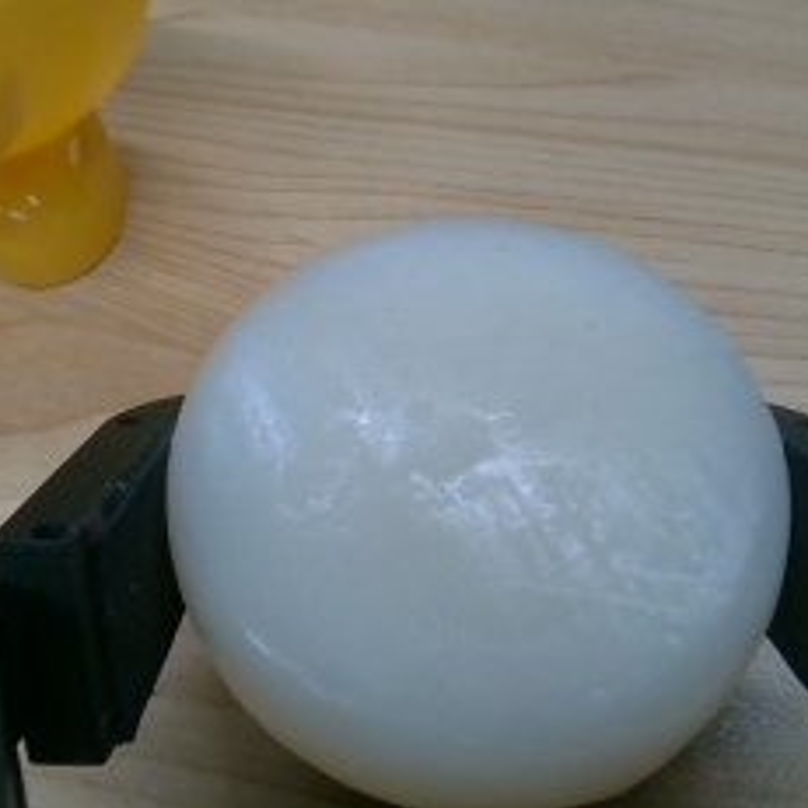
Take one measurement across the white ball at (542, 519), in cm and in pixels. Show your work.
Actual span ~ 6.1 cm
Opposite edges: (169, 519), (785, 519)
Span in pixels = 785 - 169 = 616 px
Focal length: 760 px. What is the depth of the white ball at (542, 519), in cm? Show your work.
Depth = focal length * actual span / span in pixels = 760 * 6.1 / 616 = 7.5 cm
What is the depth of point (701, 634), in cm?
6.7
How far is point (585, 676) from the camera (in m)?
0.065
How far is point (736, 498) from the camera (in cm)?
7.2
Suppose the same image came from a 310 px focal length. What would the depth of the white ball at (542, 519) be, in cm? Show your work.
Depth = focal length * actual span / span in pixels = 310 * 6.1 / 616 = 3.1 cm
